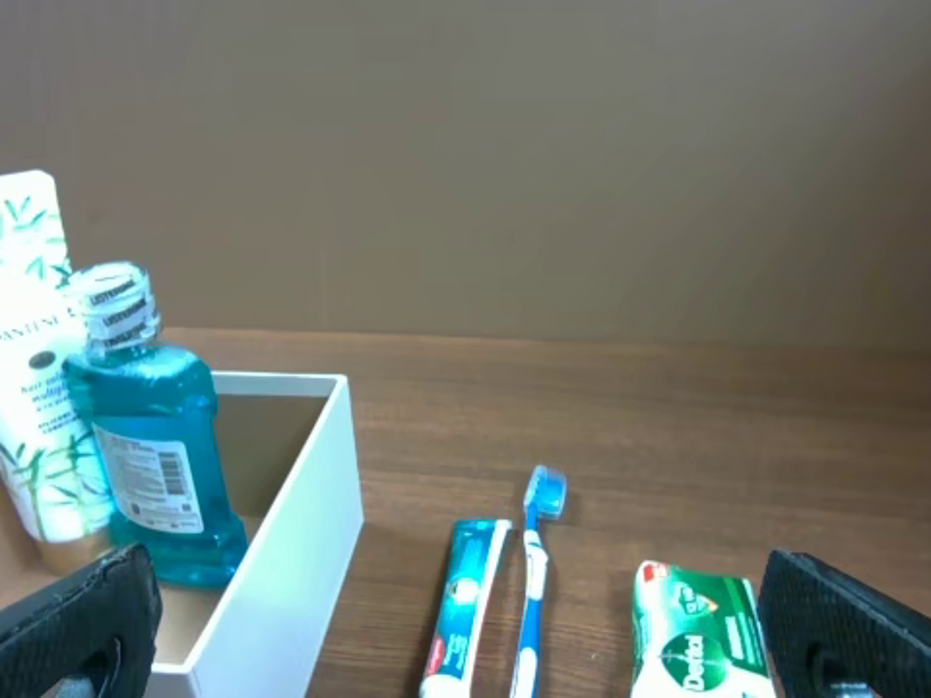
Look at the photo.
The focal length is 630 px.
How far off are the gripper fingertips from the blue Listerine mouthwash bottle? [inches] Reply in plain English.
Close to 9.5 inches.
